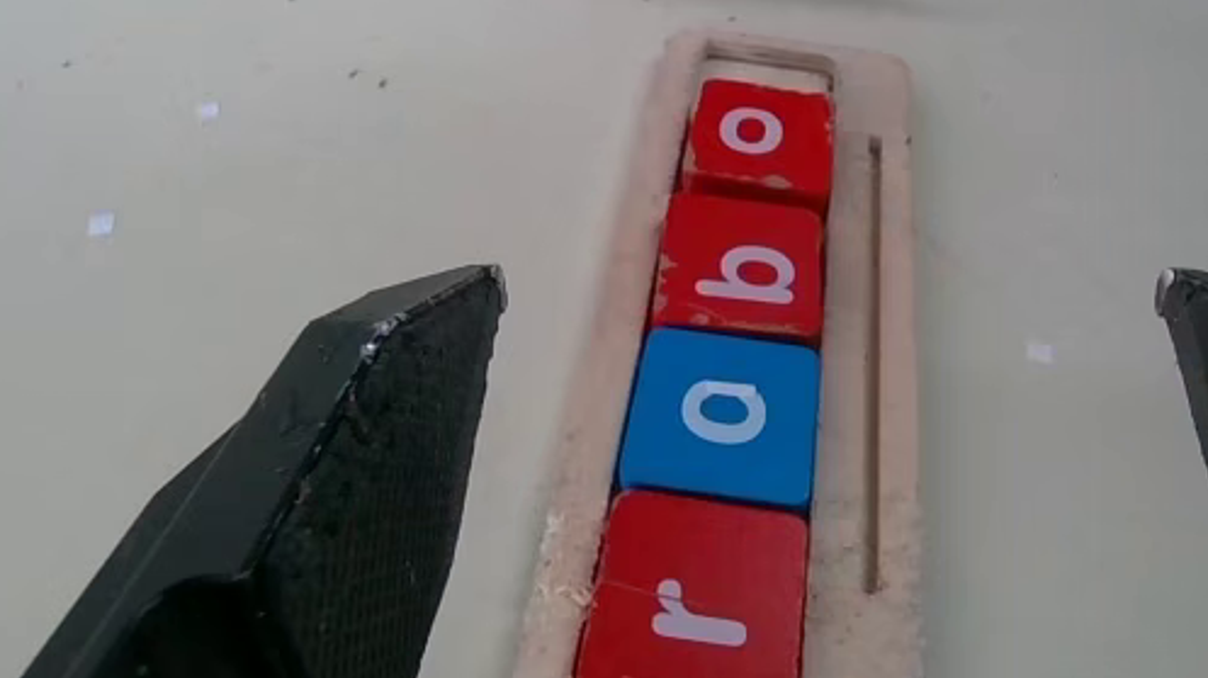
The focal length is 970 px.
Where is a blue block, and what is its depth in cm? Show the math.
Position in the image: (723, 416)
Edge pixels: (631, 405), (814, 429)
Size in the image = √((814 - 631)² + (429 - 405)²) = 185 px
Real size ≈ 3.1 cm
Depth = focal length · real size / size in the image = 970 · 3.1 / 185 = 16.3 cm
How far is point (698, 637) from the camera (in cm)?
13.8
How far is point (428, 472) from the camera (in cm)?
8.1
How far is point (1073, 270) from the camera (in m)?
0.204
